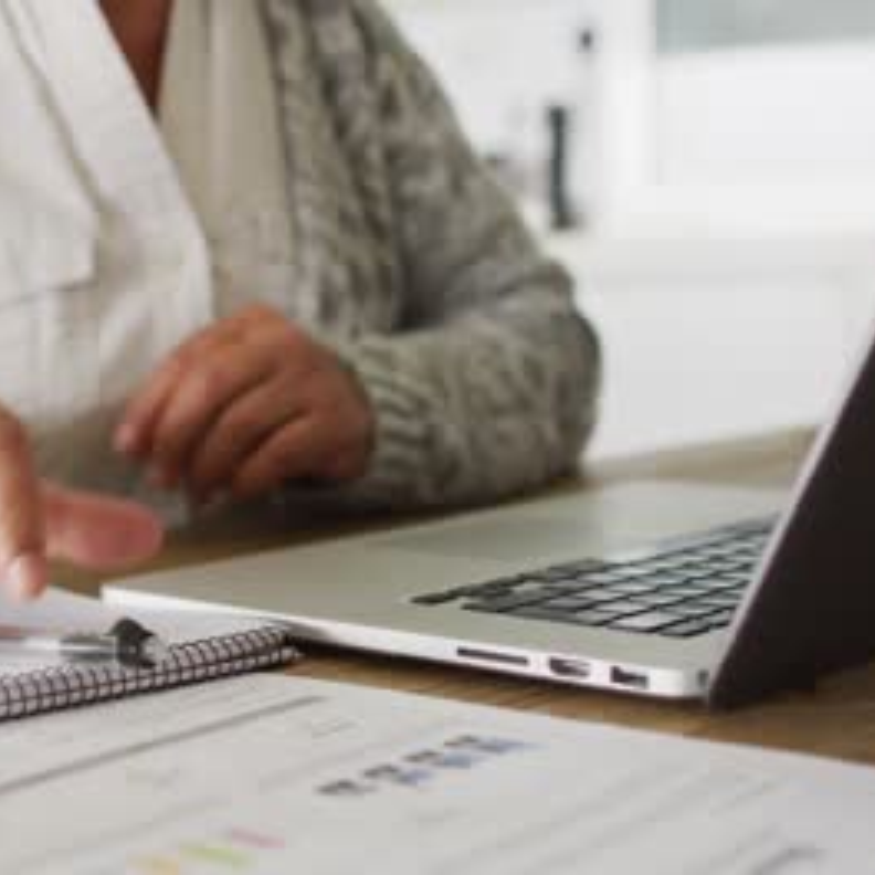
Q: Give me the range from the camera to the laptop keyboard @ (x=631, y=588).
a) 68 centimetres b) 133 centimetres
A: b)
Q: Please determine how far apart the laptop keyboard @ (x=631, y=588) and the notebook spiral binding @ (x=64, y=687) are.
a) 109 centimetres b) 59 centimetres c) 17 centimetres d) 31 centimetres
A: d)
Q: In this picture, how far from the camera is the notebook spiral binding @ (x=64, y=687)?
a) 74 centimetres b) 299 centimetres c) 118 centimetres d) 188 centimetres
A: c)
